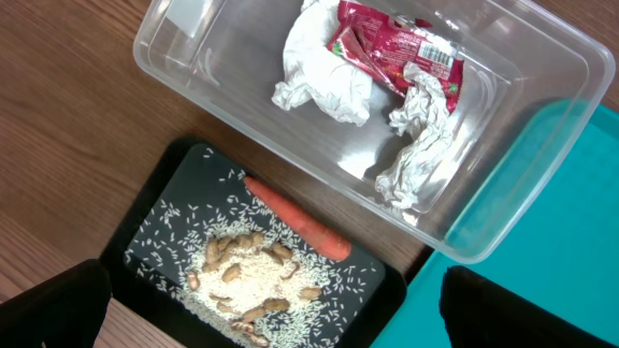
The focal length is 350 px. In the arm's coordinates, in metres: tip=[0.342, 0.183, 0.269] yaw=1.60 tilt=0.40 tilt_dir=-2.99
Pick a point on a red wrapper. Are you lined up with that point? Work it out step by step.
Red wrapper: pixel (380, 42)
Where the gripper would land: (289, 173)
Gap right in the image: about 0.082 m
Gap up in the image: about 0.124 m
Image right, in the arm's axes = (cos(yaw), sin(yaw)) = (cos(1.60), sin(1.60)) = (-0.029, 1.000)
Image up, in the arm's axes = (-sin(yaw), cos(yaw)) = (-1.000, -0.029)
Move = gap right * image right + gap up * image up = 0.082 * (-0.029, 1.000) + 0.124 * (-1.000, -0.029) = (-0.126, 0.078) m
Target = tip + move = (0.342, 0.183) + (-0.126, 0.078) = (0.216, 0.261) m
Length of the move = sqrt((-0.126)^2 + 0.078^2) = 0.148 m
Lined up (within 0.02 m)? 0.148 >= 0.02, so no
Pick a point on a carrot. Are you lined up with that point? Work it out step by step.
Carrot: pixel (331, 245)
Where the gripper would land: (289, 173)
Gap right in the image: about 0.044 m
Gap up in the image: about -0.067 m
Image right, in the arm's axes = (cos(yaw), sin(yaw)) = (cos(1.60), sin(1.60)) = (-0.029, 1.000)
Image up, in the arm's axes = (-sin(yaw), cos(yaw)) = (-1.000, -0.029)
Move = gap right * image right + gap up * image up = 0.044 * (-0.029, 1.000) + (-0.067) * (-1.000, -0.029) = (0.066, 0.046) m
Target = tip + move = (0.342, 0.183) + (0.066, 0.046) = (0.408, 0.229) m
Length of the move = sqrt(0.066^2 + 0.046^2) = 0.080 m
Lined up (within 0.02 m)? 0.080 >= 0.02, so no
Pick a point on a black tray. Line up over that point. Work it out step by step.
Black tray: pixel (192, 160)
Where the gripper would land: (289, 173)
Gap right in the image: about -0.102 m
Gap up in the image: about 0.012 m
Image right, in the arm's axes = (cos(yaw), sin(yaw)) = (cos(1.60), sin(1.60)) = (-0.029, 1.000)
Image up, in the arm's axes = (-sin(yaw), cos(yaw)) = (-1.000, -0.029)
Move = gap right * image right + gap up * image up = -0.102 * (-0.029, 1.000) + 0.012 * (-1.000, -0.029) = (-0.009, -0.102) m
Target = tip + move = (0.342, 0.183) + (-0.009, -0.102) = (0.333, 0.081) m
Length of the move = sqrt((-0.009)^2 + (-0.102)^2) = 0.102 m
Lined up before moving (within 0.02 m)? 0.102 >= 0.02, so no
